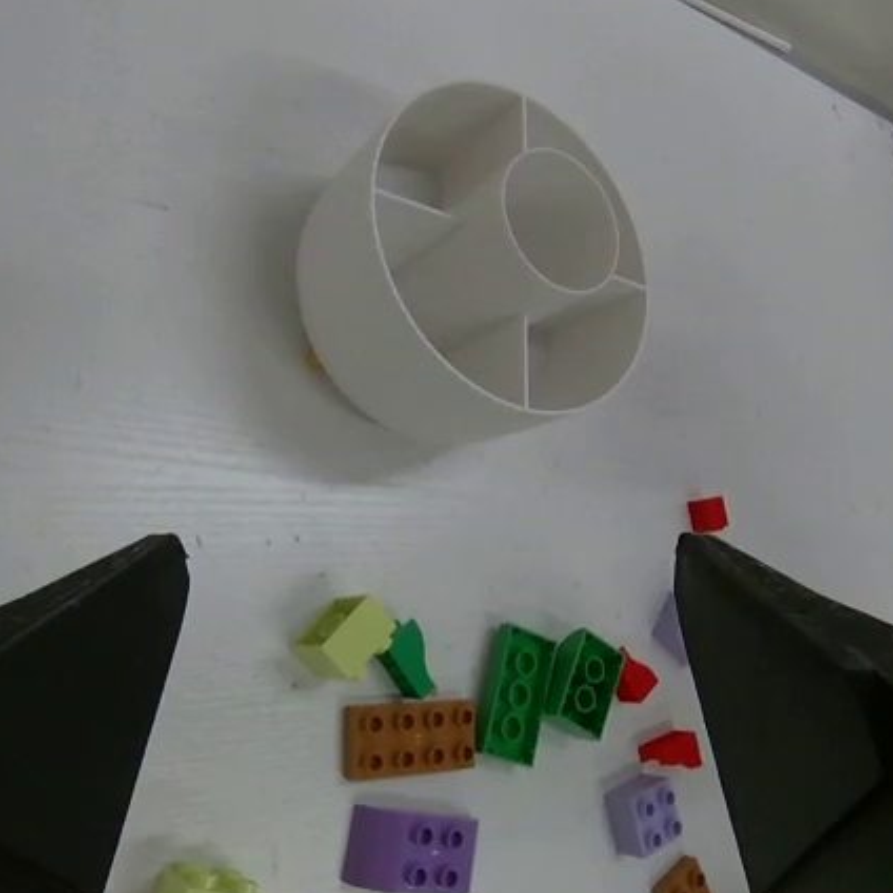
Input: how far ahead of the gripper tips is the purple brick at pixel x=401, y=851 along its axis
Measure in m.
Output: Around 0.009 m
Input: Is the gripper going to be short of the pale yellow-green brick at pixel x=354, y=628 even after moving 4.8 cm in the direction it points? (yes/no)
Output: Yes
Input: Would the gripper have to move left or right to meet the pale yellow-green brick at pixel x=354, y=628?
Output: Left
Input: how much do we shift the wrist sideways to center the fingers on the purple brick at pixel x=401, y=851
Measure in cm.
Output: 1.8 cm left
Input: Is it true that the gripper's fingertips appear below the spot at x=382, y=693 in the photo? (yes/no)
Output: No
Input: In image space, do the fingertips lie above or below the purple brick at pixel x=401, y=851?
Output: Above
